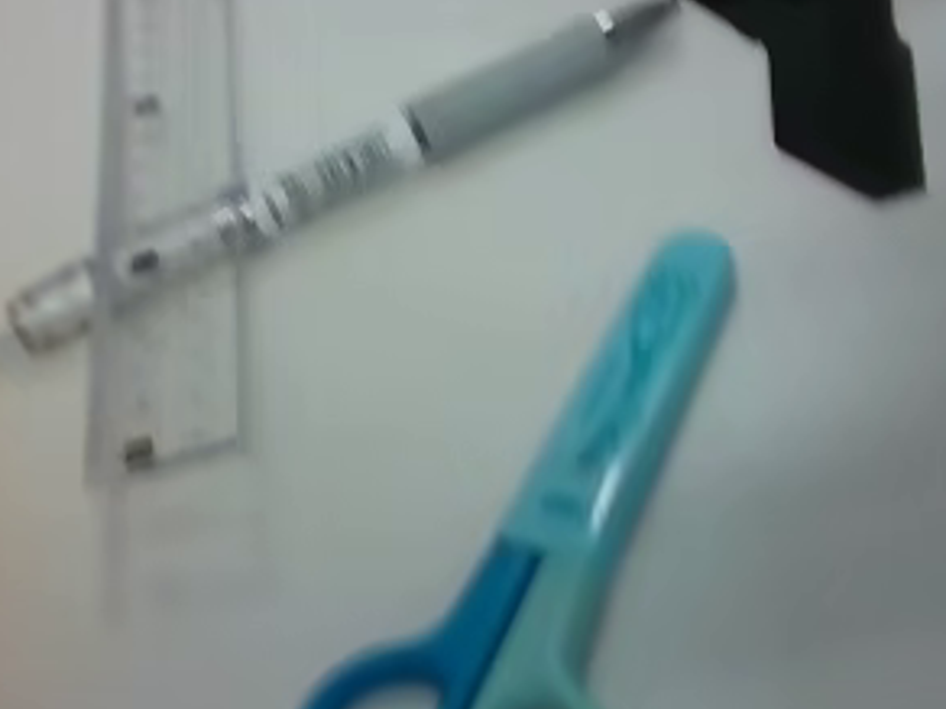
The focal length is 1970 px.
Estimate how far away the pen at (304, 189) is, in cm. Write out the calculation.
Real span ≈ 13.8 cm
Edge pixels: (13, 330), (670, 14)
Apparent span = √((670 - 13)² + (330 - 14)²) = 729 px
Depth = focal length · real span / apparent span = 1970 · 13.8 / 729 = 37.3 cm
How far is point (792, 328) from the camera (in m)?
0.33
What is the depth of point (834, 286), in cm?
33.2
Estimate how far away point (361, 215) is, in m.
0.38
